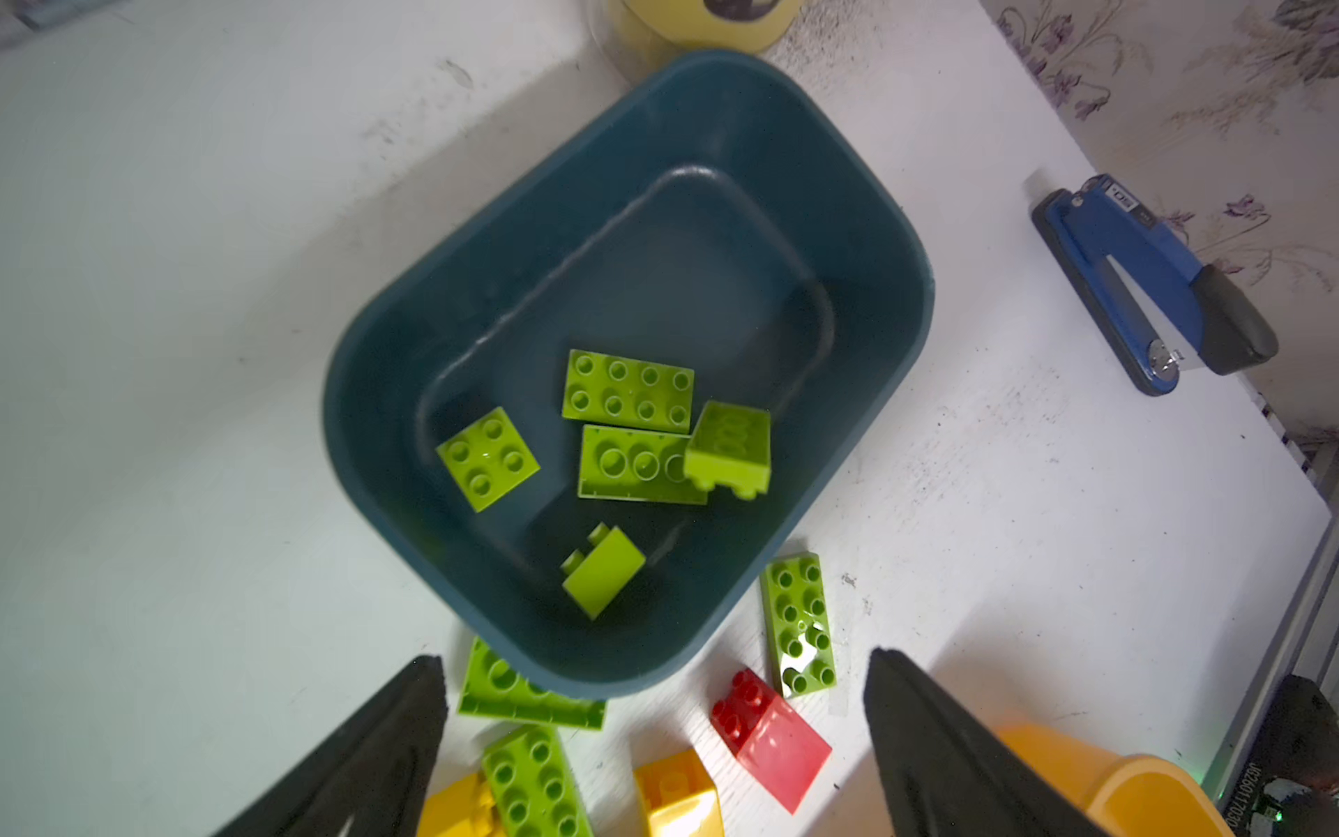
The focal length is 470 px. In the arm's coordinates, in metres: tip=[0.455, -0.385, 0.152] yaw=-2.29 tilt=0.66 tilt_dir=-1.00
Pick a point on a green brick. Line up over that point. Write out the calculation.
Green brick: at (527, 771)
Where the gripper would land: (600, 587)
Error right in the picture ≈ -0.028 m
Error up in the picture ≈ -0.076 m
Picture right, in the arm's axes = (cos(yaw), sin(yaw)) = (cos(-2.29), sin(-2.29)) = (-0.659, -0.752)
Picture up, in the arm's axes = (-sin(yaw), cos(yaw)) = (0.752, -0.659)
Move = error right * picture right + error up * picture up = -0.028 * (-0.659, -0.752) + (-0.076) * (0.752, -0.659) = (-0.039, 0.071) m
Goal = tip + move = (0.455, -0.385) + (-0.039, 0.071) = (0.416, -0.314) m
Distance to move = sqrt((-0.039)^2 + 0.071^2) = 0.081 m
Lined up already (within 0.02 m)? 0.081 >= 0.02, so no
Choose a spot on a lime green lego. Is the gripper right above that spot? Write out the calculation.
Lime green lego: at (485, 455)
Where the gripper would land: (600, 587)
Error right in the picture ≈ -0.050 m
Error up in the picture ≈ 0.052 m
Picture right, in the arm's axes = (cos(yaw), sin(yaw)) = (cos(-2.29), sin(-2.29)) = (-0.659, -0.752)
Picture up, in the arm's axes = (-sin(yaw), cos(yaw)) = (0.752, -0.659)
Move = error right * picture right + error up * picture up = -0.050 * (-0.659, -0.752) + 0.052 * (0.752, -0.659) = (0.072, 0.003) m
Goal = tip + move = (0.455, -0.385) + (0.072, 0.003) = (0.527, -0.382) m
Distance to move = sqrt(0.072^2 + 0.003^2) = 0.072 m
Lined up (within 0.02 m)? 0.072 >= 0.02, so no
